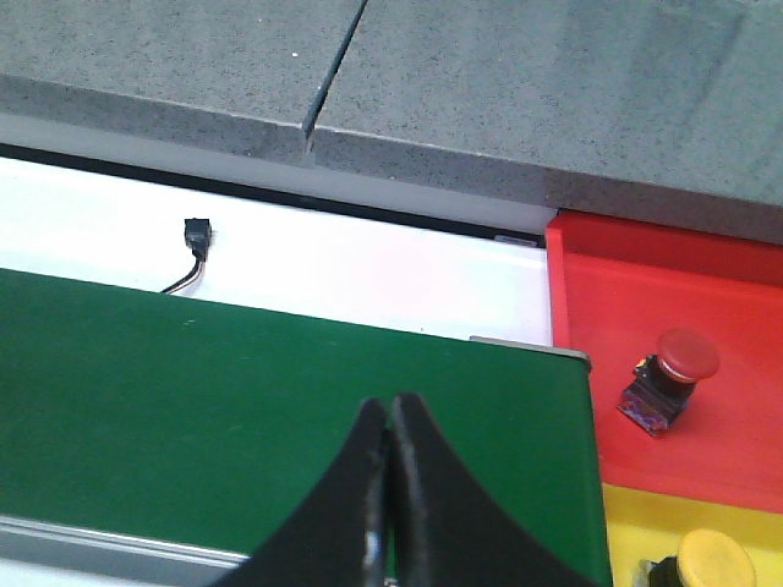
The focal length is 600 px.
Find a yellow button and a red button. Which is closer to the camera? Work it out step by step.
Yellow button: at (711, 561), depth ≈ 29.8 cm
Red button: at (689, 360), depth ≈ 38.1 cm
Comparison: 29.8 < 38.1
Closer to the camera: yellow button
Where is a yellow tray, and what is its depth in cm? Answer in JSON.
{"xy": [649, 522], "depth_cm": 38.0}
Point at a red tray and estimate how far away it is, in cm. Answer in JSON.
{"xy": [629, 280], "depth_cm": 53.2}
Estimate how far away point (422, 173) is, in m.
0.50
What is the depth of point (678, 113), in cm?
55.0
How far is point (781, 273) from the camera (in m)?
0.53
